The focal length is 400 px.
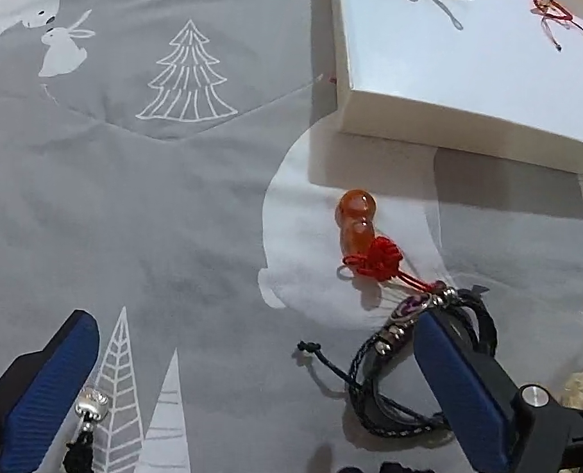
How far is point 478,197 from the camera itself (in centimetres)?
19.5

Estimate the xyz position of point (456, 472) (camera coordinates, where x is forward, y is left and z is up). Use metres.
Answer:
(0.146, -0.077, -0.107)

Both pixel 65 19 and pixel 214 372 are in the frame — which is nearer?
pixel 214 372

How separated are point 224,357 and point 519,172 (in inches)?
7.46

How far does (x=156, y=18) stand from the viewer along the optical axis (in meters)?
0.220

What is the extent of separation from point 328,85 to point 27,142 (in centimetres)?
17.3

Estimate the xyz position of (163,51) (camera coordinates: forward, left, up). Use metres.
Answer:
(0.210, 0.075, 0.110)

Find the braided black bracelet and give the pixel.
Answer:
(388, 373)

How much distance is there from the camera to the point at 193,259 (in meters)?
0.169

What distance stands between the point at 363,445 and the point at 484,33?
0.285 metres

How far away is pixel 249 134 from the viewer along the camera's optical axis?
0.636 feet

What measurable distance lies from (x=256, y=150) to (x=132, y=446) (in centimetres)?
14.8

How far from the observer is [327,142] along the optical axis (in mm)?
197

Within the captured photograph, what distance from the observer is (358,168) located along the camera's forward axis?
19.3 centimetres

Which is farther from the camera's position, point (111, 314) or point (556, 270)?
point (556, 270)

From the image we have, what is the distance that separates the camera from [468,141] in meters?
0.193

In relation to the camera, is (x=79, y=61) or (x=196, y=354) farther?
(x=79, y=61)

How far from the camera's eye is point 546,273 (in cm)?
18.4
